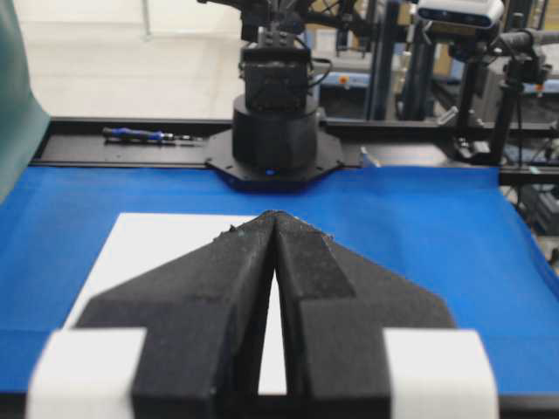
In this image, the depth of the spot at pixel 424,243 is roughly 5 in.
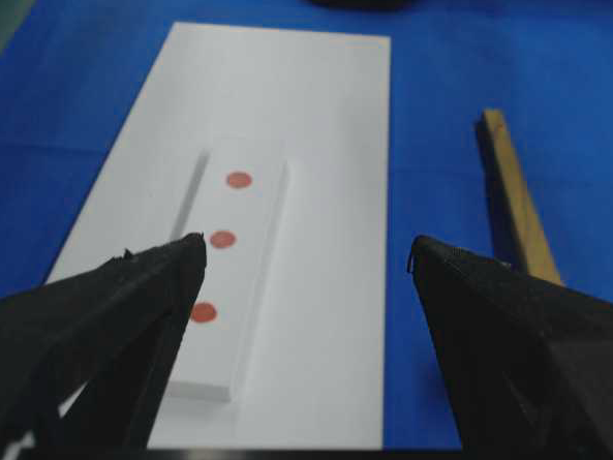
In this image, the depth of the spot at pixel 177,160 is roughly 20 in.
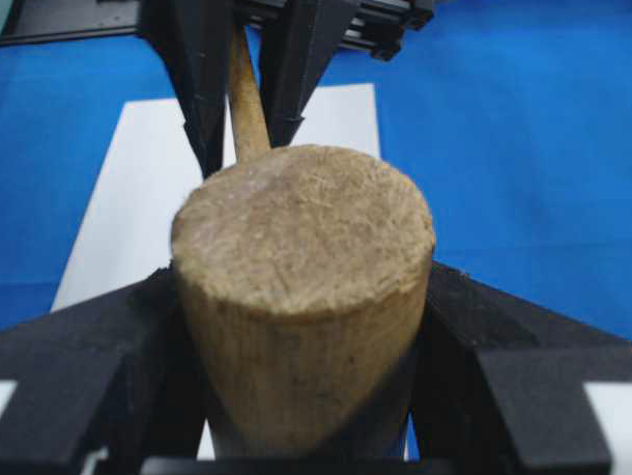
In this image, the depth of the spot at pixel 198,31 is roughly 8 in.
